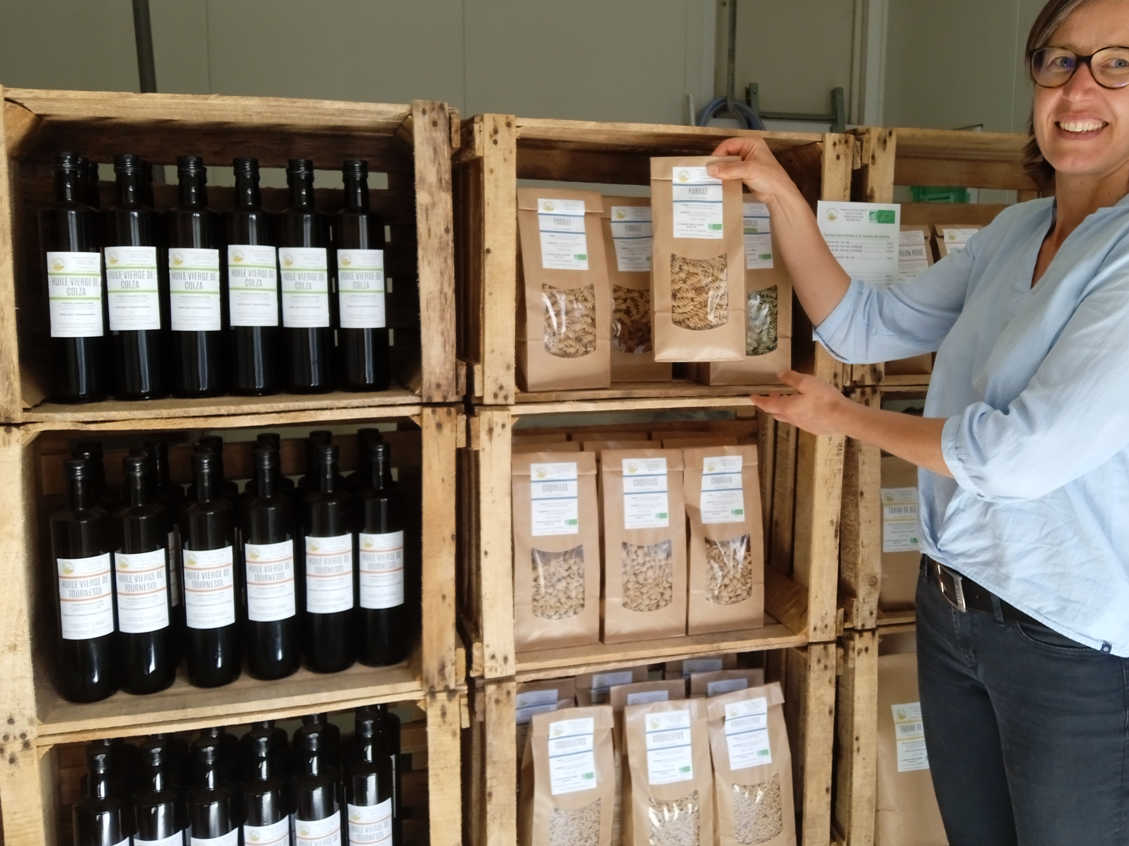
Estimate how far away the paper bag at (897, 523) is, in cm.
170.5
